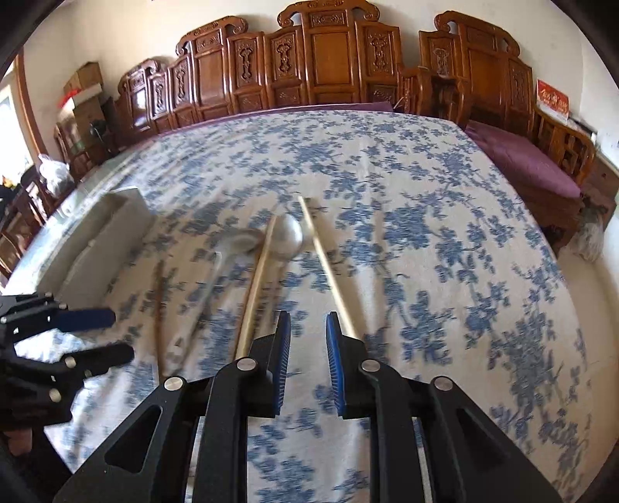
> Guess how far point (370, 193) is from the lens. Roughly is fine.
26 cm
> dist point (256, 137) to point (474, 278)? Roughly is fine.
46 cm
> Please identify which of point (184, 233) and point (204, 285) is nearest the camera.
Point (204, 285)
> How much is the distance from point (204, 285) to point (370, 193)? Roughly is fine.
20 cm
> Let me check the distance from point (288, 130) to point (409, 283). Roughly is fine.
41 cm
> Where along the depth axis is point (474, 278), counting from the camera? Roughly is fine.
17 cm
